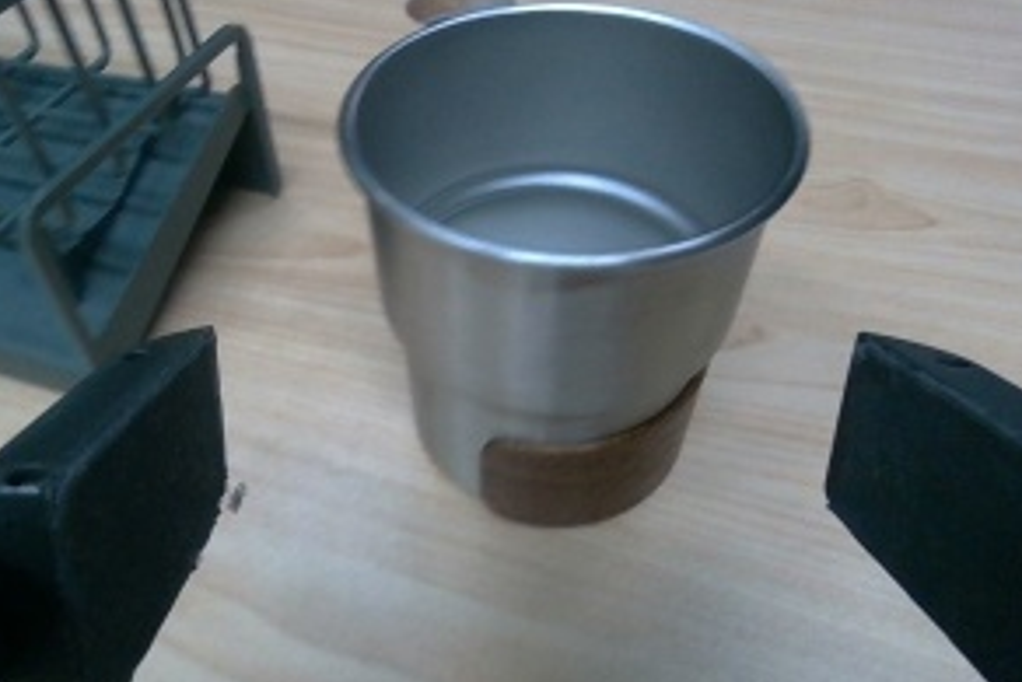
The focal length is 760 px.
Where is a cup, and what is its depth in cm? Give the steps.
Position in the image: (572, 138)
Opposite edges: (431, 455), (629, 11)
Size in pixels = √((629 − 431)² + (455 − 11)²) = 486 px
Physical size ≈ 10.1 cm
Distance = focal length × physical size ÷ size in pixels = 760 × 10.1 ÷ 486 = 15.8 cm
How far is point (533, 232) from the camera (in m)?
0.170
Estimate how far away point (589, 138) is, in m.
0.168
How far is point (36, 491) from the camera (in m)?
0.060
